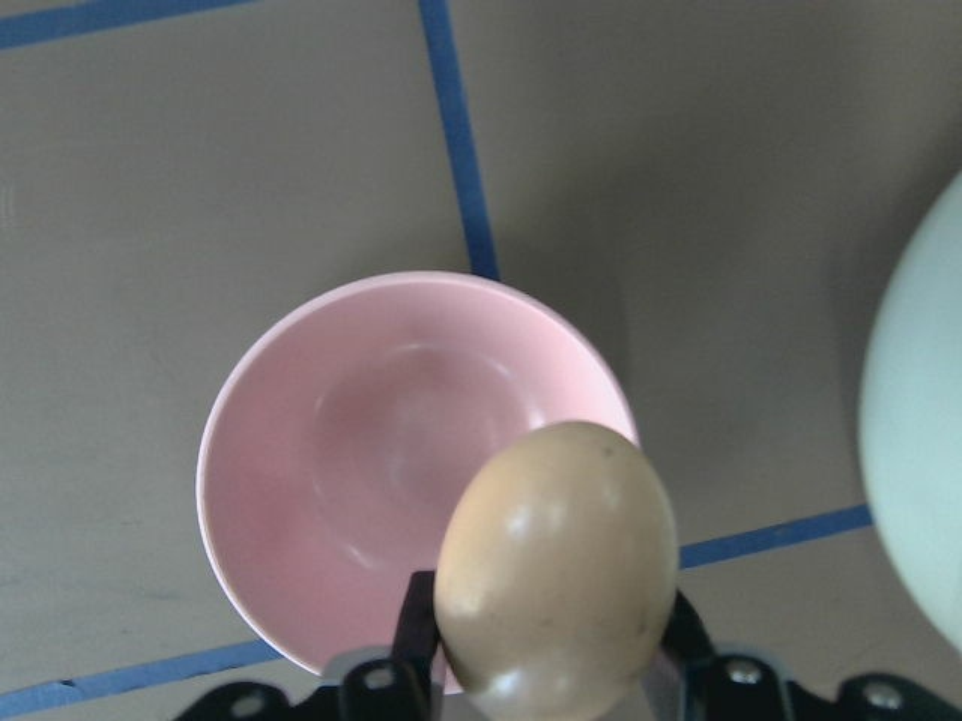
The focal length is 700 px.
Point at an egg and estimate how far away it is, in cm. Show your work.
Location: (559, 556)
Edge pixels: (438, 571), (677, 571)
Span in pixels = 677 - 438 = 239 px
Physical span ~ 4.3 cm
Distance from the camera = focal length * physical span / span in pixels = 700 * 4.3 / 239 = 12.6 cm
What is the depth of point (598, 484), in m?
0.122
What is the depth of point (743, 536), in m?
0.260
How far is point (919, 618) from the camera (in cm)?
27.2
